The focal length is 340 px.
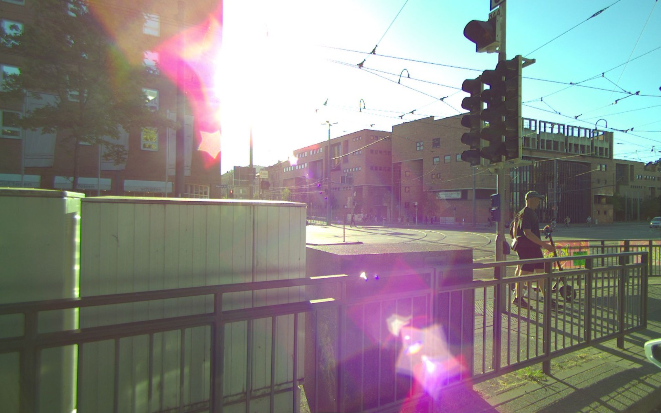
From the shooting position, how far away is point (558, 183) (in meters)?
65.9

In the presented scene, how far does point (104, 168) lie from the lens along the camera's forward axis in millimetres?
19884

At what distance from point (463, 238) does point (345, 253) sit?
1096cm

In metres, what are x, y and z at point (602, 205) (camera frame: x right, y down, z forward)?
(60.45, -0.72, 76.03)

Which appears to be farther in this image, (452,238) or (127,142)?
(127,142)

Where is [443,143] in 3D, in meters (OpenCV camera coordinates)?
(21.94, -12.49, 67.01)

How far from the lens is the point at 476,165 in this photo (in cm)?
532

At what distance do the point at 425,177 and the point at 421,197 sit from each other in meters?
7.95

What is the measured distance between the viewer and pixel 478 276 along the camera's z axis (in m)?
8.55

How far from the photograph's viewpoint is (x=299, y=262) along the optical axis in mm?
10509

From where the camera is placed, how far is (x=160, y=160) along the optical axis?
1006 inches

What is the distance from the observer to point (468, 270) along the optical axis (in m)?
9.31

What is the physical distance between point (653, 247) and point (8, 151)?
31.4 m

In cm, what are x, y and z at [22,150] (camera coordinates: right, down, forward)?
(-1663, -299, 1817)

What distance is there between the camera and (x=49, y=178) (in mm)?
22376

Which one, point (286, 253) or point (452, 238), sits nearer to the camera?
point (286, 253)

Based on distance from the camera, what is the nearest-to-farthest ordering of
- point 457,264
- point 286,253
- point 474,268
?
point 474,268
point 457,264
point 286,253

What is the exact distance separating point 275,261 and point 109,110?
311 inches

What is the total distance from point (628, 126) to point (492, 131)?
15754mm

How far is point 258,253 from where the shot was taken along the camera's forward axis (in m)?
12.5

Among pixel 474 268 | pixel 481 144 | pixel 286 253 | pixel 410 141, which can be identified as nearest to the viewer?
pixel 481 144

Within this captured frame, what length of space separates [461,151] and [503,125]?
0.86 meters

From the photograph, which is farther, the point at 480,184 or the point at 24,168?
the point at 480,184
